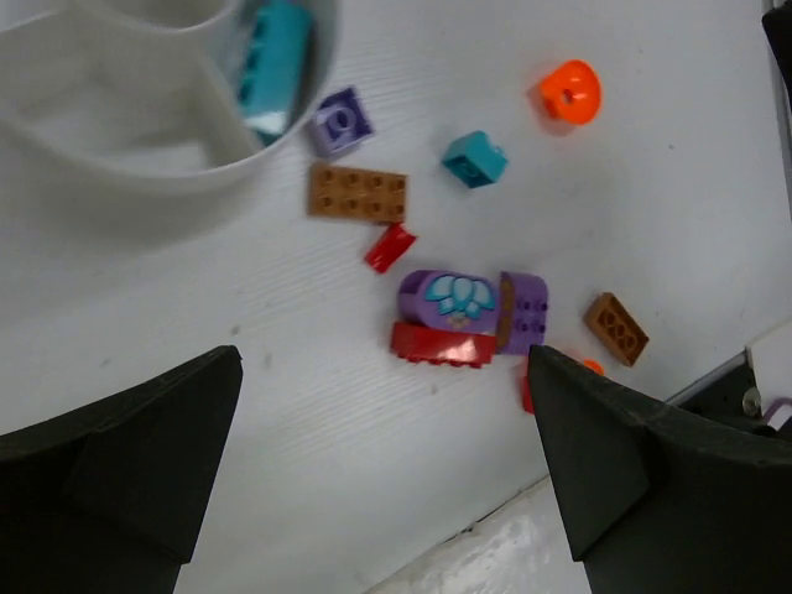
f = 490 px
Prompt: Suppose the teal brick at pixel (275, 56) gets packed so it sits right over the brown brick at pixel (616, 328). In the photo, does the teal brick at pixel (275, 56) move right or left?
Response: right

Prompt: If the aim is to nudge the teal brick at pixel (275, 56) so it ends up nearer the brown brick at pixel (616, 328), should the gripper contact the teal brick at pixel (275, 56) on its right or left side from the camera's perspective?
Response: left

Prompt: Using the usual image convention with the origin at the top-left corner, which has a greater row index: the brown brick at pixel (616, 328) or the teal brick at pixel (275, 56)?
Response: the brown brick

